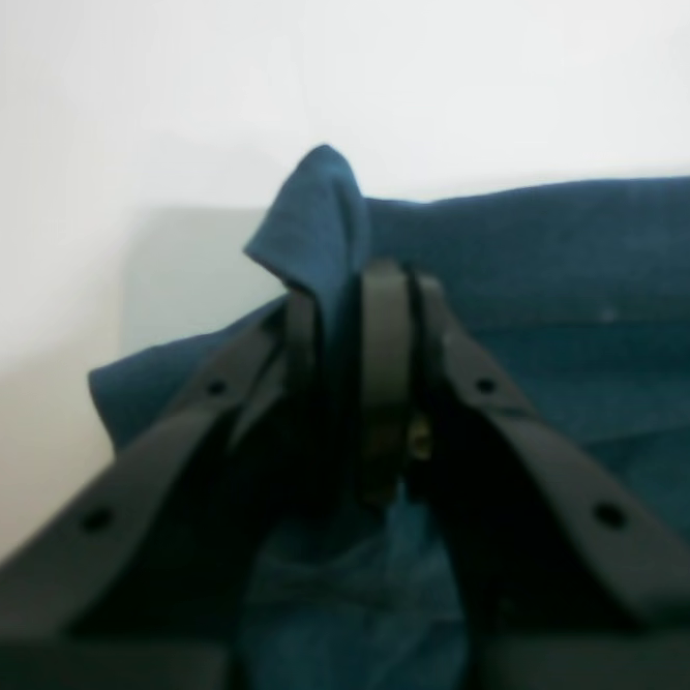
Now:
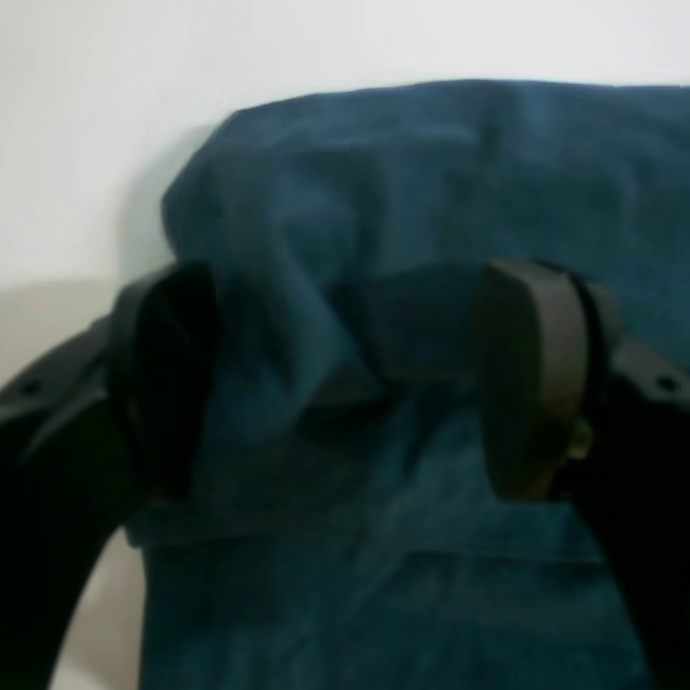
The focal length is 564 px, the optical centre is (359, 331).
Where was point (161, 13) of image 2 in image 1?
[176, 103]
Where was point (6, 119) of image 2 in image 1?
[17, 209]
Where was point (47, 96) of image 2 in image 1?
[58, 186]
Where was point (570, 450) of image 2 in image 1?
on the gripper
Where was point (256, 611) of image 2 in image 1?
out of view
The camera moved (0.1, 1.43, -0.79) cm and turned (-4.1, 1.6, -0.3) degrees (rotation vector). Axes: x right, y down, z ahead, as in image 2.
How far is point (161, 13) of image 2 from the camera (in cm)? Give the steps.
In image 1: (176, 103)
Lens distortion: small
Corrected for the turn = (176, 103) rotated by (4.1, -1.6, 0.3) degrees = (153, 51)
Parallax in y = 51 - 13 = 38 px
Pixels from centre = 51 - 331 = -280 px
Depth = (focal length · move down - pixels from centre · move ahead) / parallax = (564 · 1.43 - (-280) · (-0.79)) / 38 = (806.52 - 221.2) / 38 = 585.32 / 38 = 15.4 cm
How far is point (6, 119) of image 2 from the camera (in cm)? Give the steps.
In image 1: (17, 209)
Lens distortion: small
Corrected for the turn = (17, 209) rotated by (4.1, -1.6, 0.3) degrees = (-11, 162)
Parallax in y = 162 - 119 = 43 px
Pixels from centre = 162 - 331 = -169 px
Depth = (focal length · move down - pixels from centre · move ahead) / parallax = (564 · 1.43 - (-169) · (-0.79)) / 43 = (806.52 - 133.51) / 43 = 673.01 / 43 = 15.7 cm
